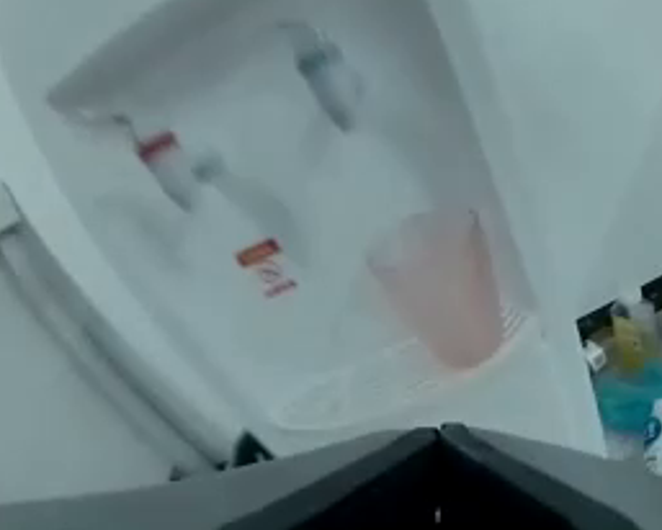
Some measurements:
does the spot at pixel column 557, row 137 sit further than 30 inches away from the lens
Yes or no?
No.
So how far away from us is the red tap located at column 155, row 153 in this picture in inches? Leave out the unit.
9.3
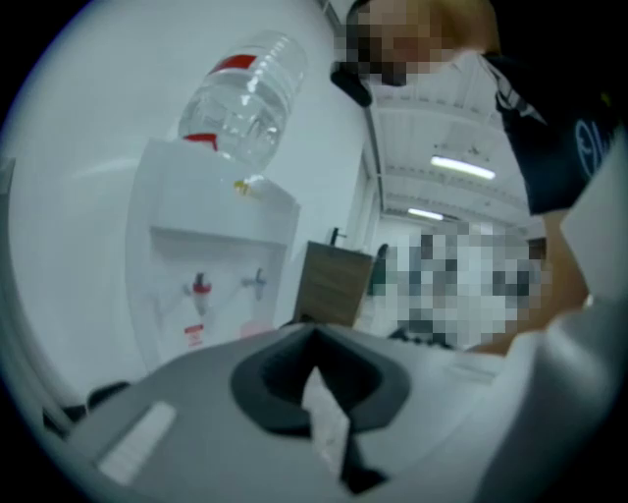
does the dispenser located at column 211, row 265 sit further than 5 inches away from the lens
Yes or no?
Yes.
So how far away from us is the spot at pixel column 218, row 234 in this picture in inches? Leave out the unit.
7.3
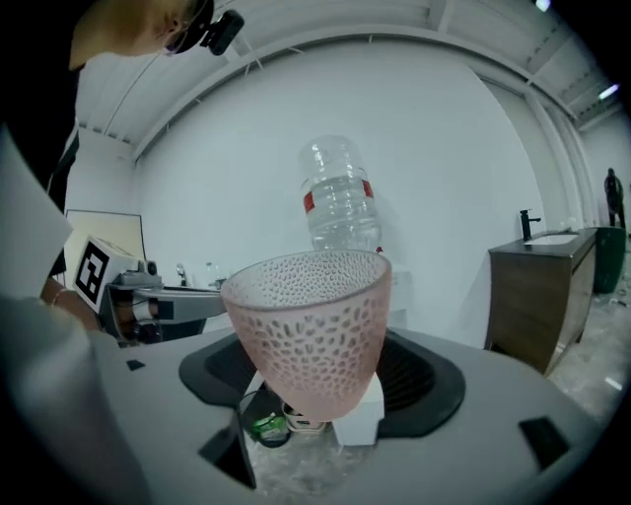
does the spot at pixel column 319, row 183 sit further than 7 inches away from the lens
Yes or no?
Yes.
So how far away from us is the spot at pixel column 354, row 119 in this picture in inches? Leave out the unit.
25.7
